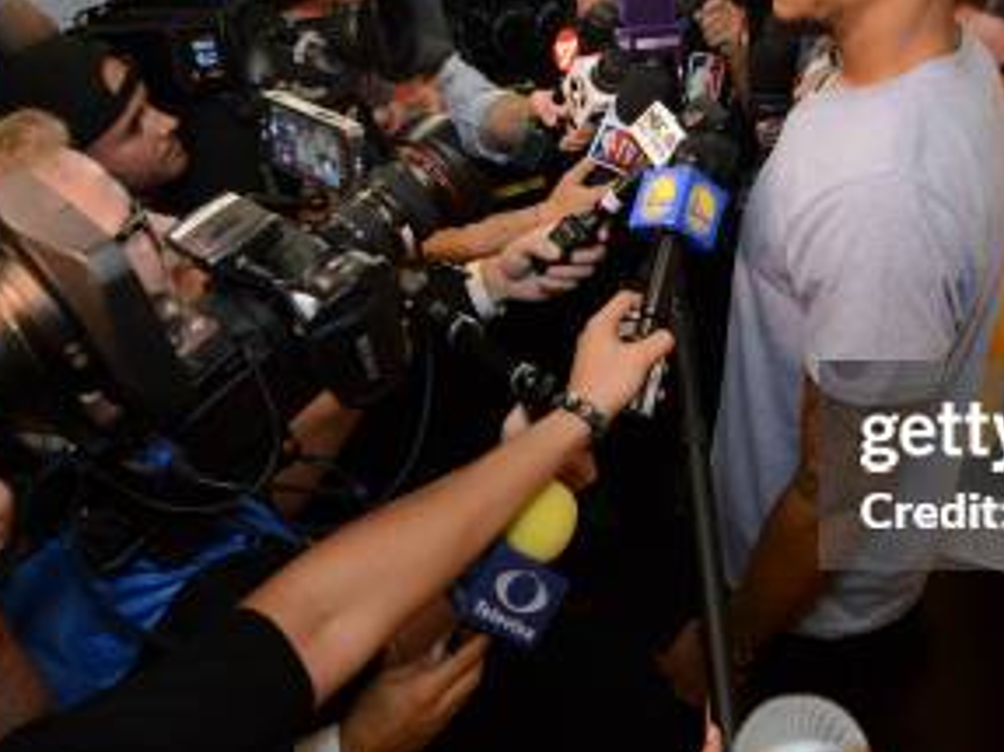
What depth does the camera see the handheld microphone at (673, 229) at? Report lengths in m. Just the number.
1.24
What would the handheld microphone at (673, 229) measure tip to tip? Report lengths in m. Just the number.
0.28
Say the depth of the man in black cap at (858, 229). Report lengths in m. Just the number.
1.20
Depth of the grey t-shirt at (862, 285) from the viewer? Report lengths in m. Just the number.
1.19
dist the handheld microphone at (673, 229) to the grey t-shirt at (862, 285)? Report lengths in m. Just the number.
0.19
